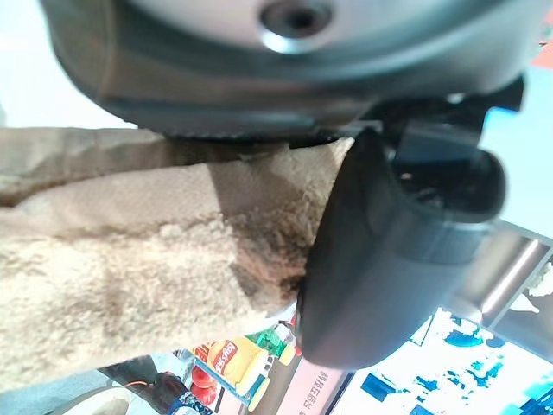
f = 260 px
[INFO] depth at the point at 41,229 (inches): 3.2
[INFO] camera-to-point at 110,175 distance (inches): 3.4
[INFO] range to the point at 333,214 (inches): 2.7
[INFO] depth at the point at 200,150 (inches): 3.4
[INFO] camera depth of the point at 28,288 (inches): 3.3
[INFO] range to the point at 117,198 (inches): 3.3
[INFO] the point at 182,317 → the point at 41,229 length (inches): 2.1
